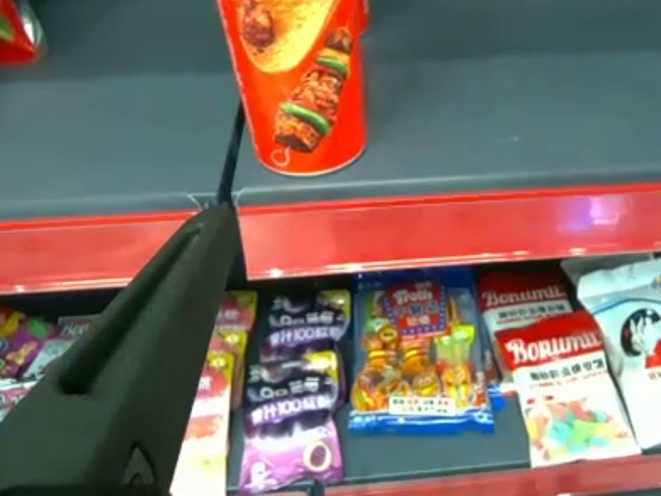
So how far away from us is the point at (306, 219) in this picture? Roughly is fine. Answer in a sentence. The point at (306, 219) lies at roughly 30 centimeters from the camera.
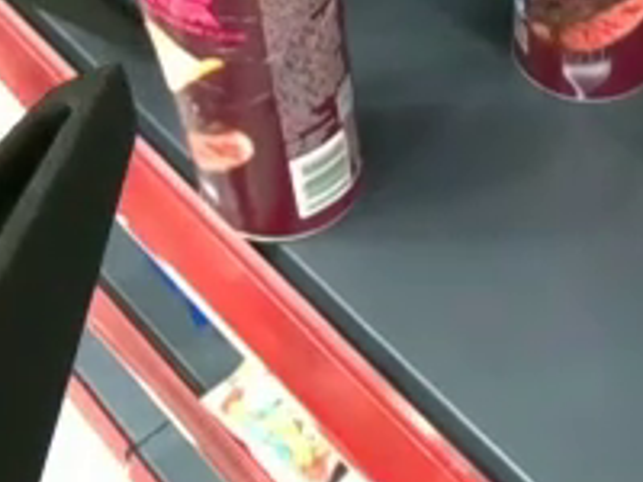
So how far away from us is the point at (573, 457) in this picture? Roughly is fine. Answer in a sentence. The point at (573, 457) lies at roughly 35 centimeters from the camera.
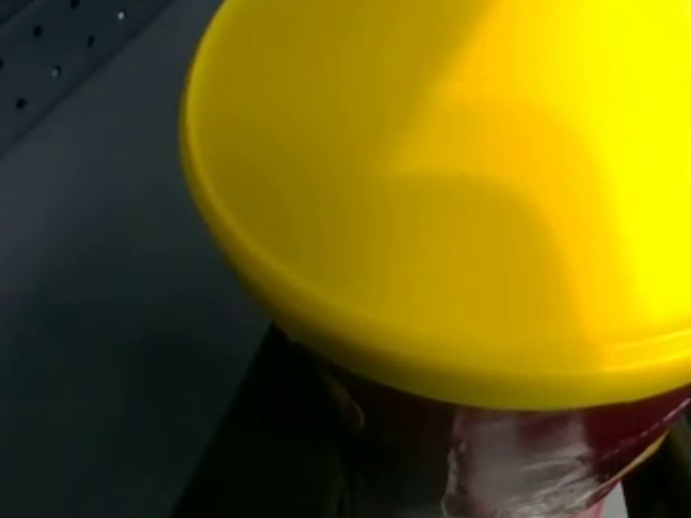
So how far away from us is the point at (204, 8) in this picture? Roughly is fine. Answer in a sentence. The point at (204, 8) lies at roughly 40 centimeters from the camera.
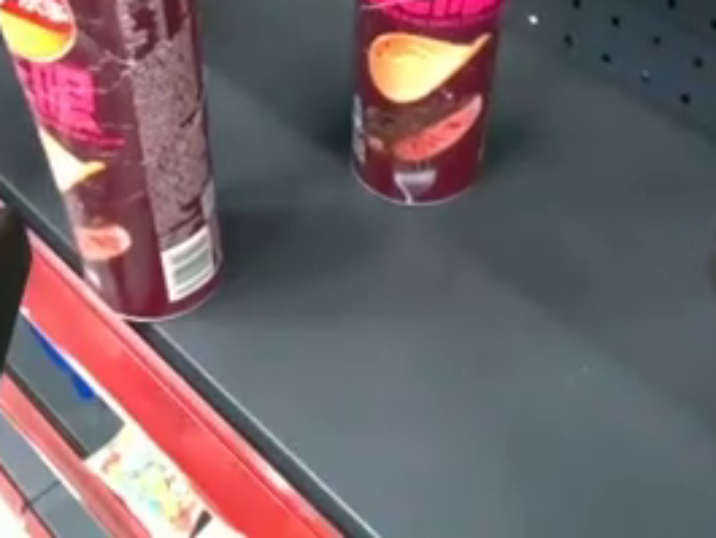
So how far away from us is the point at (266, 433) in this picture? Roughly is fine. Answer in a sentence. The point at (266, 433) lies at roughly 37 centimeters from the camera.
